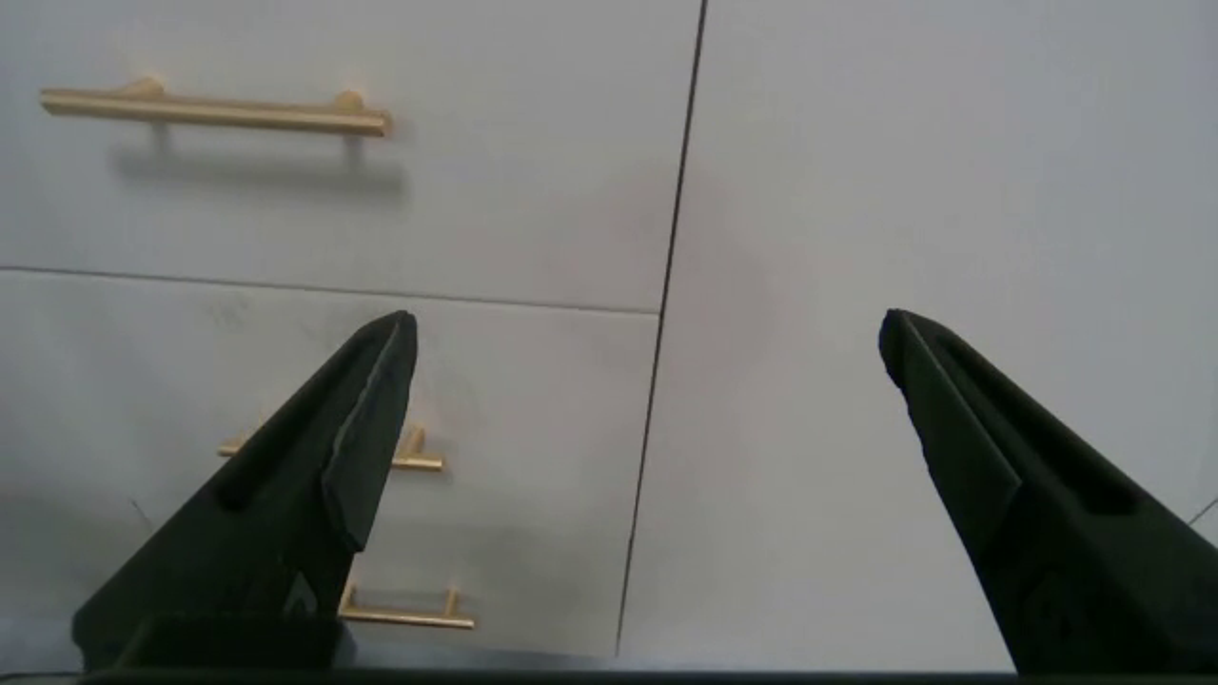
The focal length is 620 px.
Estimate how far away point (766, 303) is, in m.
0.346
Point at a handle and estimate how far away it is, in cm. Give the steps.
Pixel: (137, 103)
Endpoints: (40, 93), (388, 116)
Size in pixels = sqrt((388 - 40)^2 + (116 - 93)^2) = 349 px
Real size ≈ 13.6 cm
Depth = focal length * real size / size in pixels = 620 * 13.6 / 349 = 24.2 cm
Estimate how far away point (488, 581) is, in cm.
56.0
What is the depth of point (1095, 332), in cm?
35.1
